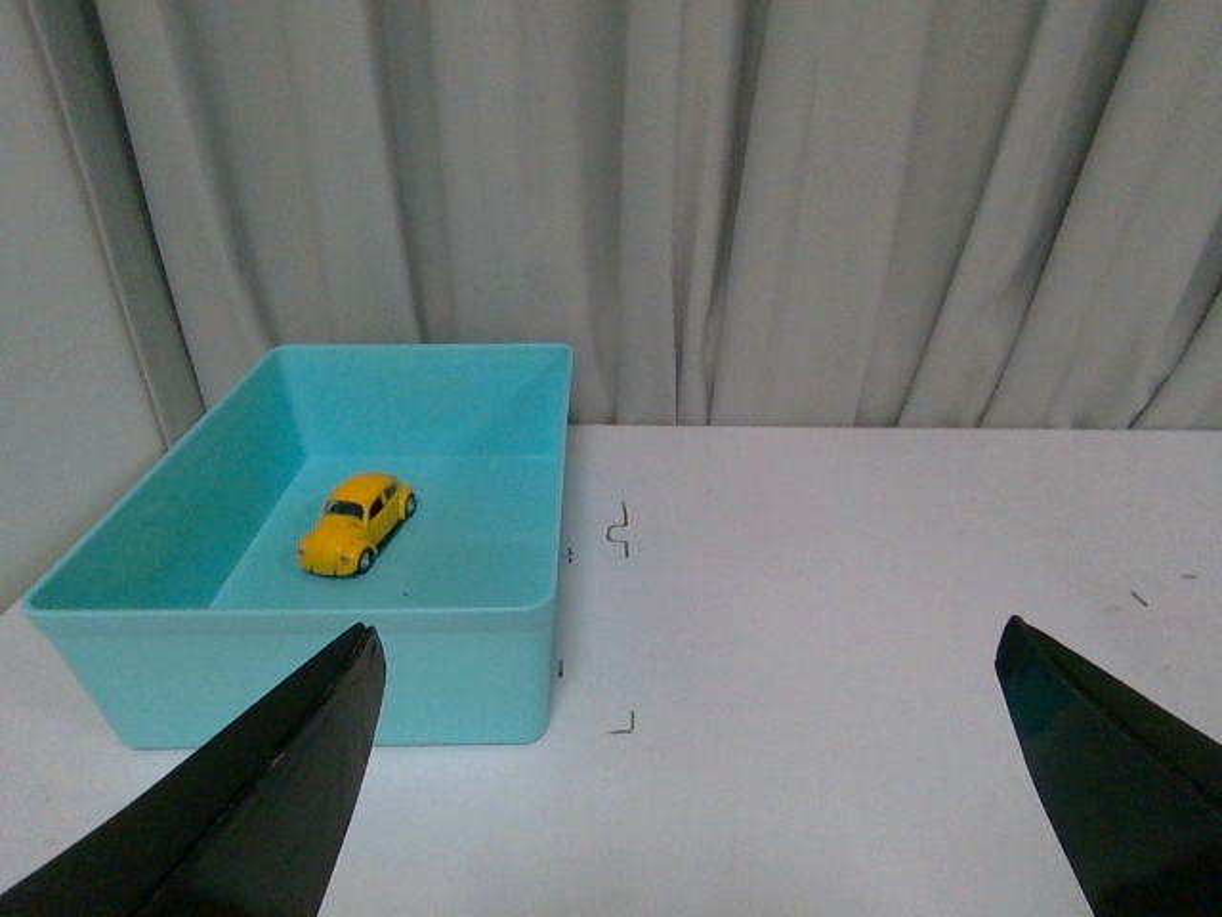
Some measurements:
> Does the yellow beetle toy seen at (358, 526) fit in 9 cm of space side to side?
yes
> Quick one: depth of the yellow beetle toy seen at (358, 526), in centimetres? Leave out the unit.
49.9
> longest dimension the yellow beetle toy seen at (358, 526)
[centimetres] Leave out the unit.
8.3
